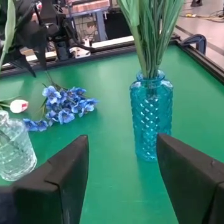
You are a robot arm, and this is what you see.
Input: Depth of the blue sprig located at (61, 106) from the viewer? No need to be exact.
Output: ~43 cm
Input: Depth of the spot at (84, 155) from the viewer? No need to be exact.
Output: ~9 cm
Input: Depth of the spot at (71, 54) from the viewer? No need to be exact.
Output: ~69 cm
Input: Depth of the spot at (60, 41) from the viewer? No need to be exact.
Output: ~63 cm
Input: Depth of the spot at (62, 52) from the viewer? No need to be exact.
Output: ~66 cm
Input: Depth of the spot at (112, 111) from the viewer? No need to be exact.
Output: ~44 cm
